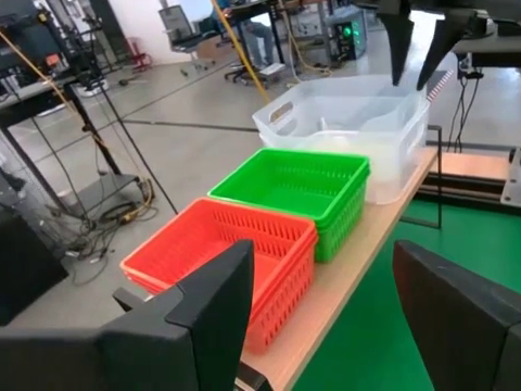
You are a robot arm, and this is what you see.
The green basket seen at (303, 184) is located thirty-two centimetres from the end effector's fingertips.
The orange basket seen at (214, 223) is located twenty-nine centimetres from the end effector's fingertips.
